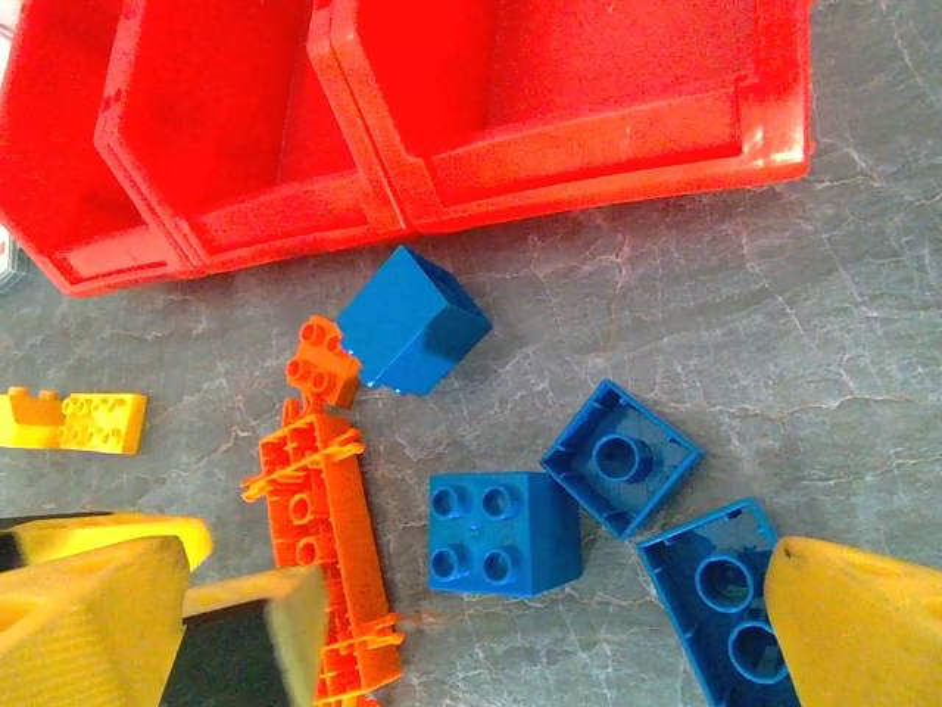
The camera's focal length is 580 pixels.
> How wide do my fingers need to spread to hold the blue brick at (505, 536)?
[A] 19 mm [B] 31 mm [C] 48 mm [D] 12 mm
B
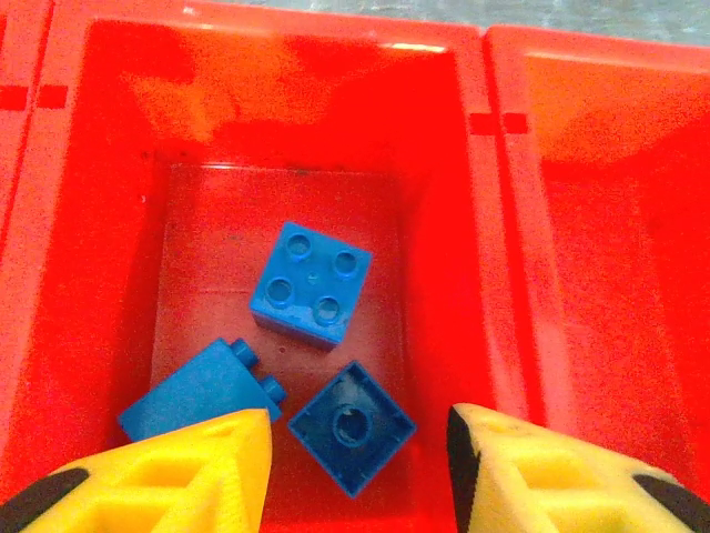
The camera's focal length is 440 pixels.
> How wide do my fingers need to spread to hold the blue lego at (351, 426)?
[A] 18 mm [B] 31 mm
B
